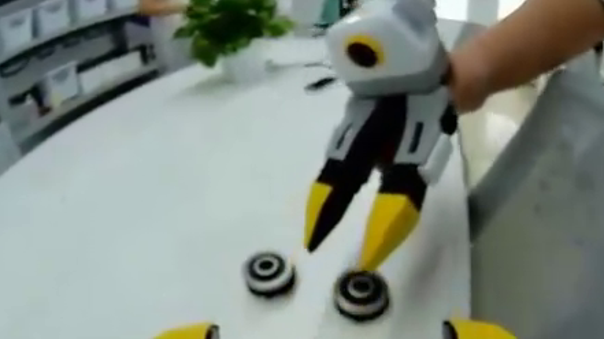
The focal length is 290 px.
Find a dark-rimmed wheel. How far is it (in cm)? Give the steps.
Location: (362, 295)
Edge pixels: (334, 295), (389, 295)
Size in pixels = 389 - 334 = 55 px
Physical size ≈ 4.1 cm
Depth = focal length * physical size / size in pixels = 290 * 4.1 / 55 = 21.6 cm
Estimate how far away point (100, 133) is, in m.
0.594
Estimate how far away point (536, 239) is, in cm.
22.2
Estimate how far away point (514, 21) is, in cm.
20.7
